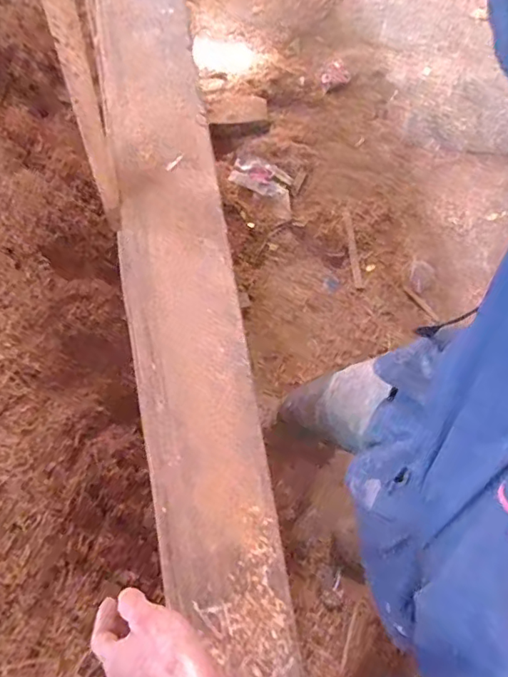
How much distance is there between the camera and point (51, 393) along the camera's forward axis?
3.233ft

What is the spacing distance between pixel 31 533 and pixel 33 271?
476 millimetres

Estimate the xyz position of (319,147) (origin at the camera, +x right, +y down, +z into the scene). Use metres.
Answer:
(0.187, -0.549, 1.544)

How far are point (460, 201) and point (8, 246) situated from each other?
114.0 centimetres

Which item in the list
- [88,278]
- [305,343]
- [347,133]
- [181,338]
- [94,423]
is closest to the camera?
[181,338]

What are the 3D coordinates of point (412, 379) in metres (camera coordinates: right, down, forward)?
(0.148, 0.039, 0.506)

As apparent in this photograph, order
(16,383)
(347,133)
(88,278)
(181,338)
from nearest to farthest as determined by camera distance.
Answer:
(181,338), (16,383), (88,278), (347,133)

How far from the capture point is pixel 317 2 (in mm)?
1639

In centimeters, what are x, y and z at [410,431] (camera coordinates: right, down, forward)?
(14.1, 8.4, 48.7)

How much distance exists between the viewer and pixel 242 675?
0.553 m

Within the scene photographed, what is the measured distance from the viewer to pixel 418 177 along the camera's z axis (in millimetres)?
1514

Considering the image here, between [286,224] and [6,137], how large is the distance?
0.713 metres

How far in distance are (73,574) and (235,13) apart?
5.223 feet

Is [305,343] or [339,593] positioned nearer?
[339,593]

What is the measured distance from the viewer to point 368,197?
4.960 feet

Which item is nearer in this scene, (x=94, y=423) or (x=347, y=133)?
(x=94, y=423)

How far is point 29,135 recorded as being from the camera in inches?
47.89

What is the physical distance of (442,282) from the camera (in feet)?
4.637

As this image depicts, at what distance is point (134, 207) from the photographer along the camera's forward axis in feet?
2.284

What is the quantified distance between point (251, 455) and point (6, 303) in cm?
59.0

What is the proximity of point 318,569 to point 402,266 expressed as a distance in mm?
789

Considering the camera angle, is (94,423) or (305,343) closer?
(94,423)

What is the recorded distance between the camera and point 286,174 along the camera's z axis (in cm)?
151.2
